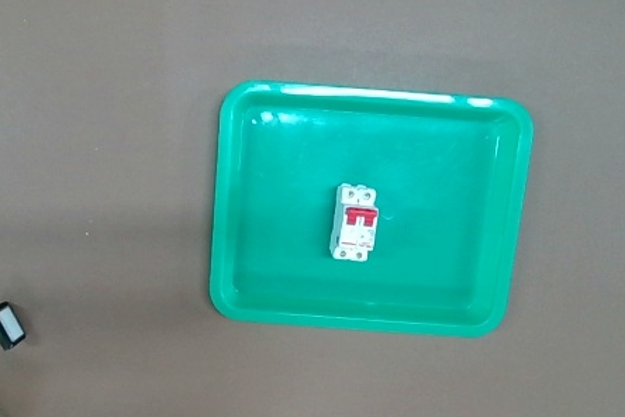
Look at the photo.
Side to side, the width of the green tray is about thirty-three centimetres.
